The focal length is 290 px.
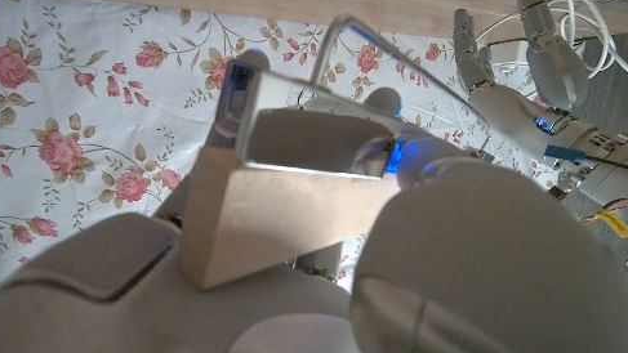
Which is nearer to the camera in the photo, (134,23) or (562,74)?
(562,74)

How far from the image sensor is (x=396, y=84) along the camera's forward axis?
668 millimetres

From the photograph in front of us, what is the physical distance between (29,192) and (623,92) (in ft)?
7.71

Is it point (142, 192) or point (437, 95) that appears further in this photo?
point (437, 95)

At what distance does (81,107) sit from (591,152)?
0.62 m

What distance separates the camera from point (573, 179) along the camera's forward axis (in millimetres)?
311

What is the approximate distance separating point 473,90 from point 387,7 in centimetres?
19.6

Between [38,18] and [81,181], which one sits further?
[81,181]

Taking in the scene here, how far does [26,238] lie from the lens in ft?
1.33

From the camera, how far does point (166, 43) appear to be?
0.45 meters

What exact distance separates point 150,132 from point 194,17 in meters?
0.19

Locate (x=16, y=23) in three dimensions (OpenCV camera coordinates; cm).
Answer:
(-40.5, -19.2, 35.7)

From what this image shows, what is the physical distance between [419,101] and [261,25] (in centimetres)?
39.9

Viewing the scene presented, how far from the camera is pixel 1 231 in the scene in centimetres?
38.9

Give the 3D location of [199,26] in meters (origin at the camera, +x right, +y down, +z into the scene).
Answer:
(-0.189, -0.225, 0.461)

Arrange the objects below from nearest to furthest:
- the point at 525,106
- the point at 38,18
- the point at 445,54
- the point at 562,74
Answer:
the point at 562,74 < the point at 525,106 < the point at 38,18 < the point at 445,54

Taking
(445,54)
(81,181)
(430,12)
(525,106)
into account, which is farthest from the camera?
(445,54)

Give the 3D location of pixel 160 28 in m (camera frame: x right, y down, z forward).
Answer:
(-0.242, -0.213, 0.437)

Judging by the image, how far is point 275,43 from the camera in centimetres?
52.6

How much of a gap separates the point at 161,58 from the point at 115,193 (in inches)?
8.75

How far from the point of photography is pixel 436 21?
1.835 feet

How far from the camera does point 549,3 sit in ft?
1.57

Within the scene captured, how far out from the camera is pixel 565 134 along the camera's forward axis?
30.6 centimetres
